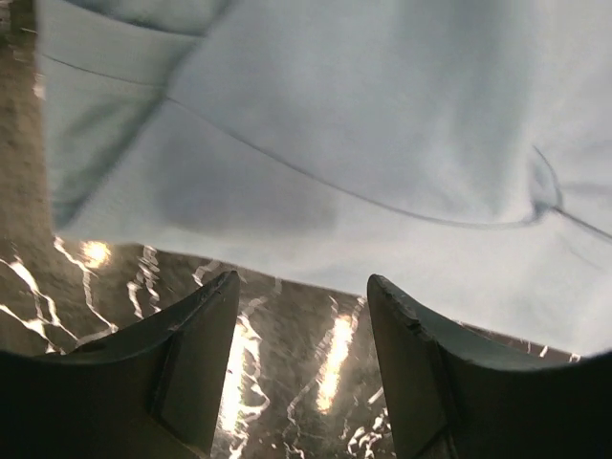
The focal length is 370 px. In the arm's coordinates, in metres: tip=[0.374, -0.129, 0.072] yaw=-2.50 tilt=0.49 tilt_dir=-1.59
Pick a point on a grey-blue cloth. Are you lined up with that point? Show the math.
Grey-blue cloth: pixel (317, 142)
Where the gripper would land: (269, 221)
Offset right in the image ~ 0.025 m
Offset up in the image ~ 0.040 m
Image right, in the arm's axes = (cos(yaw), sin(yaw)) = (cos(-2.50), sin(-2.50)) = (-0.801, -0.598)
Image up, in the arm's axes = (-sin(yaw), cos(yaw)) = (0.598, -0.801)
Move = offset right * image right + offset up * image up = 0.025 * (-0.801, -0.598) + 0.040 * (0.598, -0.801) = (0.004, -0.047) m
New position = tip + move = (0.374, -0.129) + (0.004, -0.047) = (0.378, -0.176) m
Length of the move = sqrt(0.004**2 + (-0.047)**2) = 0.047 m
Lined up (within 0.02 m)? 0.047 >= 0.02, so no
